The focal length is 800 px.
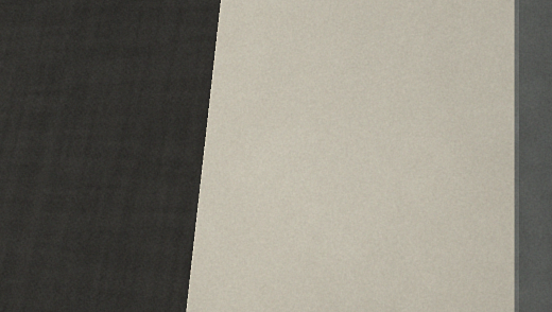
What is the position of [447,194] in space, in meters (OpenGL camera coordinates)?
(0.038, -0.009, -0.177)

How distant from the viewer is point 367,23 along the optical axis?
19.7cm

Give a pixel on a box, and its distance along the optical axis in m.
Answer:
[382, 125], 0.188 m

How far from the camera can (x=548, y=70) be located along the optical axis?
209 mm

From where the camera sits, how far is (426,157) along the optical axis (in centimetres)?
18.1

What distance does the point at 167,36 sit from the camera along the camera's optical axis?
288 millimetres

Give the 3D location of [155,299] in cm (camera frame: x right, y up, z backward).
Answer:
(-3.9, -4.7, -26.2)

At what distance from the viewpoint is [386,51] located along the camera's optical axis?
0.632 ft

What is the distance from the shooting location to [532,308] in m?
0.176

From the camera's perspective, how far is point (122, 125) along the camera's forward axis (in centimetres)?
28.8

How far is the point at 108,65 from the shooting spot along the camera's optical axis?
0.980 feet
